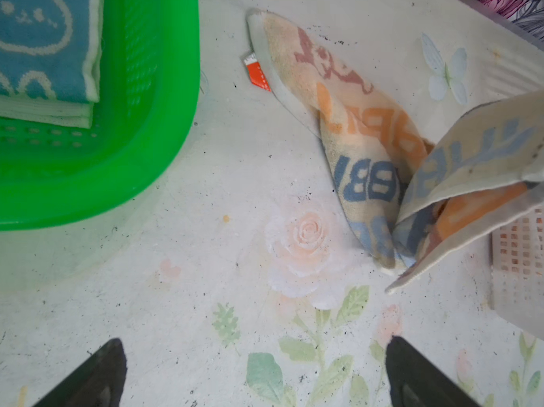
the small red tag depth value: 24.7 cm
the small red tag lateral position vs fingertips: 0.3 cm to the right
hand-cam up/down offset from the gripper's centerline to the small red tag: 7.9 cm up
